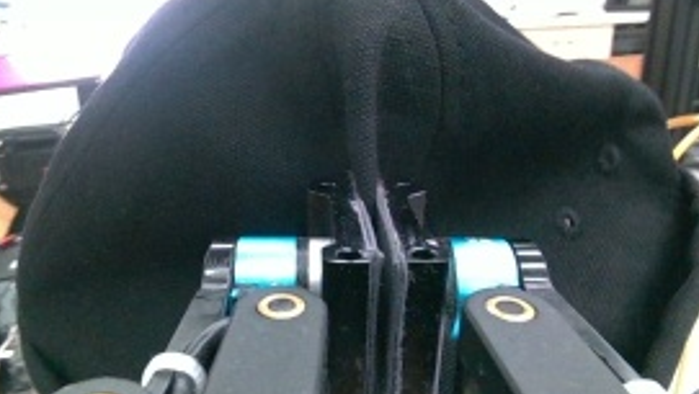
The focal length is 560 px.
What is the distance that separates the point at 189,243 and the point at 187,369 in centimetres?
5.0

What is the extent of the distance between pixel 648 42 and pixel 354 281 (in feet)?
4.340

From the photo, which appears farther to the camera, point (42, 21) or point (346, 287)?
point (42, 21)

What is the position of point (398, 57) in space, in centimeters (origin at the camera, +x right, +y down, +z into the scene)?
(0.9, -2.5, 10.1)

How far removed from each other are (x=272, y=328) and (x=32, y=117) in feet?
9.765

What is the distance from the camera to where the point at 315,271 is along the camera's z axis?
0.284 ft

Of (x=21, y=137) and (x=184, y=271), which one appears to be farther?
(x=21, y=137)

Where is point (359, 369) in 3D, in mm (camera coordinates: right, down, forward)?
(1, 27, 89)

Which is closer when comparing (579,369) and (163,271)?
(579,369)

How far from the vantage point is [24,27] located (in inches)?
51.44

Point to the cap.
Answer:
[380,81]

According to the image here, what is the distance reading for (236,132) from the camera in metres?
0.105

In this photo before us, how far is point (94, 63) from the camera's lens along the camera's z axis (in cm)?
142.0

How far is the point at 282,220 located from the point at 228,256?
0.080 ft

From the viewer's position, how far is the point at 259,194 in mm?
110

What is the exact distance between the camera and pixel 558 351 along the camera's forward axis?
67mm

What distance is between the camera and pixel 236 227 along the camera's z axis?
0.112 meters

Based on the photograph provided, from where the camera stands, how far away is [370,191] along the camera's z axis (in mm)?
98
